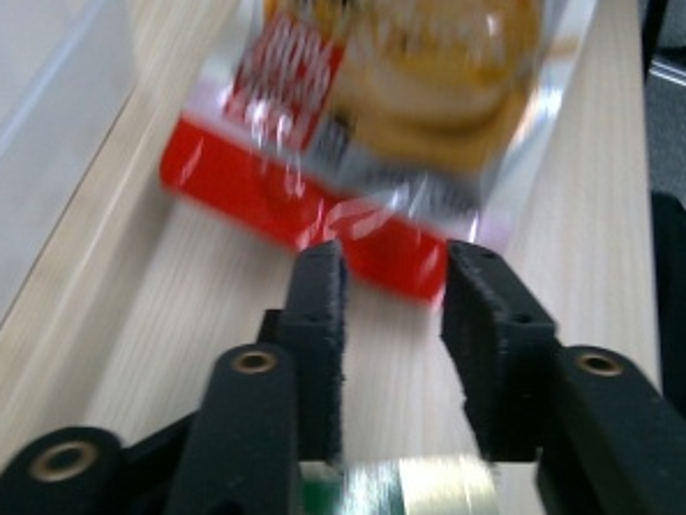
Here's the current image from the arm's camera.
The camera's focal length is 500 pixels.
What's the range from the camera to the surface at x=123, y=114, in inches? Maybe 6.6 inches.
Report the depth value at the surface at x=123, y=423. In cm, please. Looks like 13.0 centimetres.
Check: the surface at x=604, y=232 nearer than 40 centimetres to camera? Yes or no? Yes.
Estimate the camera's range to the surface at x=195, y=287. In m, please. 0.148 metres.
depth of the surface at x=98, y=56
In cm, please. Maybe 13.2 centimetres.
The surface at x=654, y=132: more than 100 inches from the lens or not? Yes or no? No.
